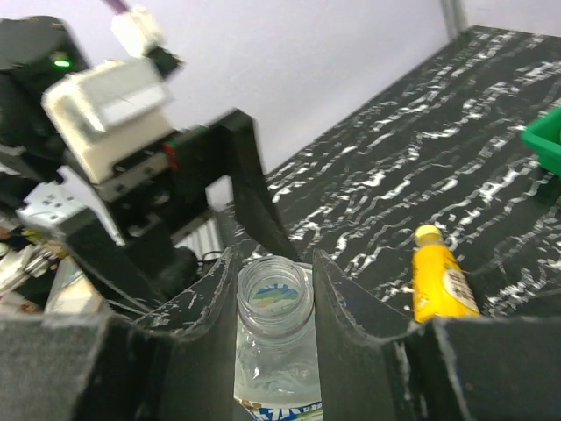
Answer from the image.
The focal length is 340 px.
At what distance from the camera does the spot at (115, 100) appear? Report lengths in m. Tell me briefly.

In camera coordinates, the spot at (115, 100) has a depth of 0.161m.

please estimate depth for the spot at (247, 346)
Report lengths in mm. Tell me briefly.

Looking through the camera, the spot at (247, 346) is about 152mm away.

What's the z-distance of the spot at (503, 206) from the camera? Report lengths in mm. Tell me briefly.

Along the camera's viewing axis, the spot at (503, 206) is 458mm out.

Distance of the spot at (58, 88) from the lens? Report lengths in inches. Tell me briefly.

The spot at (58, 88) appears at a camera distance of 6.4in.

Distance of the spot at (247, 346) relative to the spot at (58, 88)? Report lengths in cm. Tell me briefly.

The direct distance between the spot at (58, 88) and the spot at (247, 346) works out to 15.1cm.

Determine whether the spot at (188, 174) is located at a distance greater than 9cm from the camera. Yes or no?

Yes

